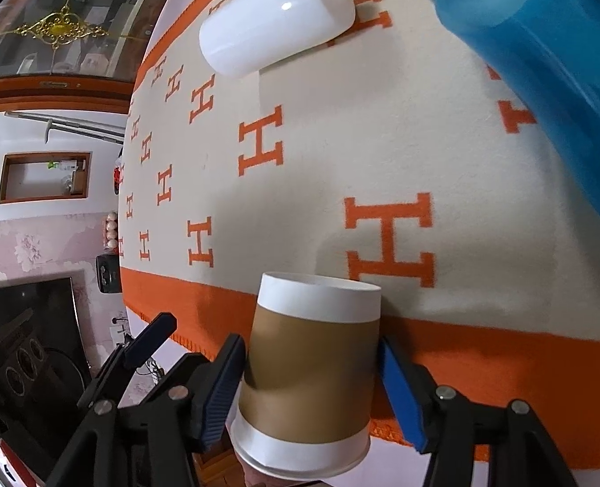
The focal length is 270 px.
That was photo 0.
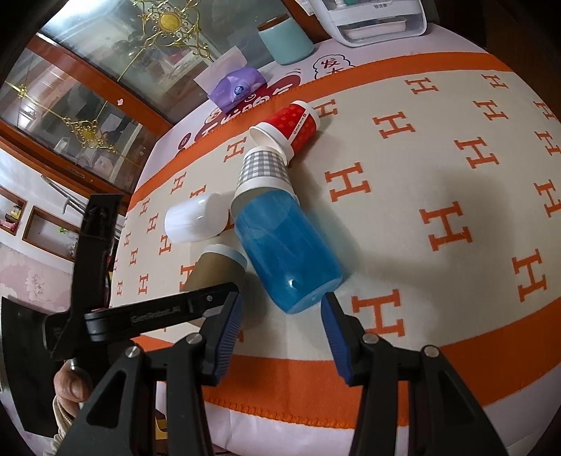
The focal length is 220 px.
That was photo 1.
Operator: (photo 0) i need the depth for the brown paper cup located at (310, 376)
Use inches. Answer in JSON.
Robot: {"answer_in": 3.6}
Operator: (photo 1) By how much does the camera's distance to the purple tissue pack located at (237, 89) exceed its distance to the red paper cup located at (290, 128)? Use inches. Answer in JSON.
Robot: {"answer_in": 6.8}
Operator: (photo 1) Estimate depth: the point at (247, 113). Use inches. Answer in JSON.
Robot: {"answer_in": 15.7}
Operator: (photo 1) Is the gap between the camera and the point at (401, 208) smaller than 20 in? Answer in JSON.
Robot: {"answer": true}
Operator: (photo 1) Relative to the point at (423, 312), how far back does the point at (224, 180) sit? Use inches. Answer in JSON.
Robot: {"answer_in": 7.8}
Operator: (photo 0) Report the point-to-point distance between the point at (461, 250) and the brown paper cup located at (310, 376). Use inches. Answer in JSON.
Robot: {"answer_in": 3.2}
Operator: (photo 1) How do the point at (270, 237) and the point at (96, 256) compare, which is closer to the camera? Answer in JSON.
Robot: {"answer": "point at (96, 256)"}
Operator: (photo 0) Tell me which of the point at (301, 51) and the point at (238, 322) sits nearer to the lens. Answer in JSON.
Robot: {"answer": "point at (301, 51)"}
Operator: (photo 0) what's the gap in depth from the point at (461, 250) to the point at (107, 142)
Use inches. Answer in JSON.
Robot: {"answer_in": 40.9}
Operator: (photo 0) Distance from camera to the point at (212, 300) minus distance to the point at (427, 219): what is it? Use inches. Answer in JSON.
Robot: {"answer_in": 4.5}
